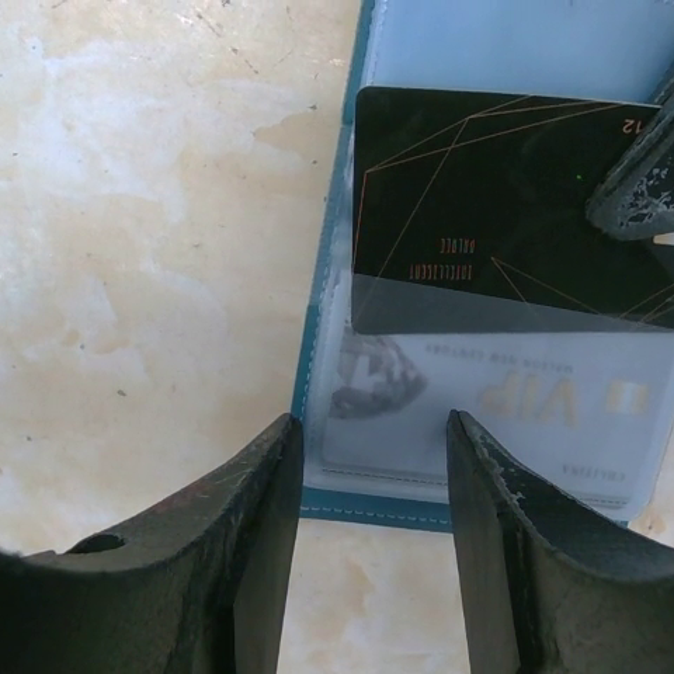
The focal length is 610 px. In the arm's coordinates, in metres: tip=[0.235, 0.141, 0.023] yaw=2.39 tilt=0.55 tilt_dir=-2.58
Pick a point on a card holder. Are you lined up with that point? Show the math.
Card holder: at (378, 506)
Spot straight below the gripper: (374, 424)
Gap right in the picture ≈ 0.001 m
Gap up in the picture ≈ -0.025 m
Picture right, in the arm's axes = (cos(yaw), sin(yaw)) = (cos(2.39), sin(2.39)) = (-0.731, 0.683)
Picture up, in the arm's axes = (-sin(yaw), cos(yaw)) = (-0.683, -0.731)
Move = gap right × picture right + gap up × picture up = 0.001 × (-0.731, 0.683) + (-0.025) × (-0.683, -0.731) = (0.016, 0.019) m
Target = tip + move = (0.235, 0.141) + (0.016, 0.019) = (0.251, 0.160) m
Length of the move = √(0.016² + 0.019²) = 0.025 m
Lined up (within 0.02 m)? 0.025 ≥ 0.02, so no
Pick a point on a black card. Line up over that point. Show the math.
Black card: at (497, 211)
Spot straight below the gripper: (374, 424)
Gap right in the picture ≈ 0.029 m
Gap up in the picture ≈ 0.051 m
Picture right, in the arm's axes = (cos(yaw), sin(yaw)) = (cos(2.39), sin(2.39)) = (-0.731, 0.683)
Picture up, in the arm's axes = (-sin(yaw), cos(yaw)) = (-0.683, -0.731)
Move = gap right × picture right + gap up × picture up = 0.029 × (-0.731, 0.683) + 0.051 × (-0.683, -0.731) = (-0.056, -0.017) m
Target = tip + move = (0.235, 0.141) + (-0.056, -0.017) = (0.179, 0.124) m
Length of the move = √((-0.056)² + (-0.017)²) = 0.059 m
Lined up before moving (within 0.02 m)? 0.059 ≥ 0.02, so no
